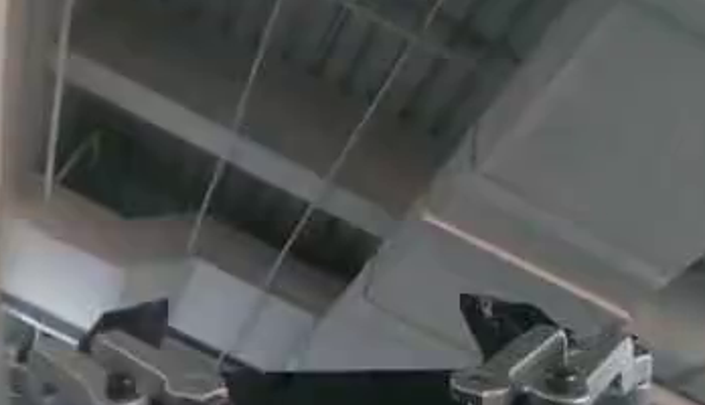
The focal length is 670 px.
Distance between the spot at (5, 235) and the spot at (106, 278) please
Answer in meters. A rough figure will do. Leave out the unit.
0.9

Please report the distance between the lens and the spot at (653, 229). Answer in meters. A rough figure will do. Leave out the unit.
2.6

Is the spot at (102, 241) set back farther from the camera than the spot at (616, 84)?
yes

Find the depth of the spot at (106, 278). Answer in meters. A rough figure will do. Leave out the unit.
5.0

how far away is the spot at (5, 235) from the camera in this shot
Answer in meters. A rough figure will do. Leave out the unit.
5.0

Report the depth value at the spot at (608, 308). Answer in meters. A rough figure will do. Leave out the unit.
3.0

